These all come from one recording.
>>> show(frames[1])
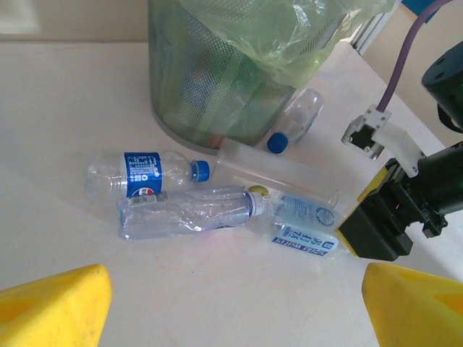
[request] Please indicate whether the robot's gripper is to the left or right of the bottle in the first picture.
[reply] right
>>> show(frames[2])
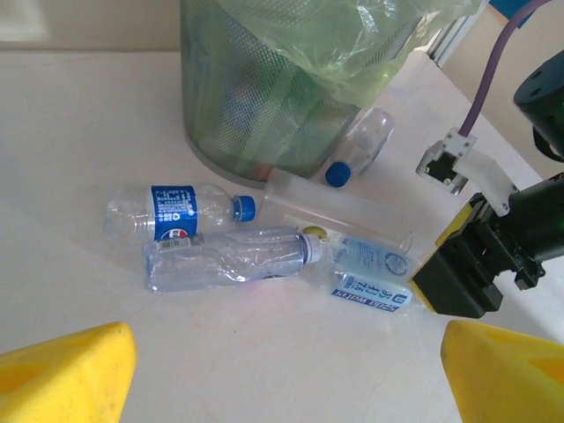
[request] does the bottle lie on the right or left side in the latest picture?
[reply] left
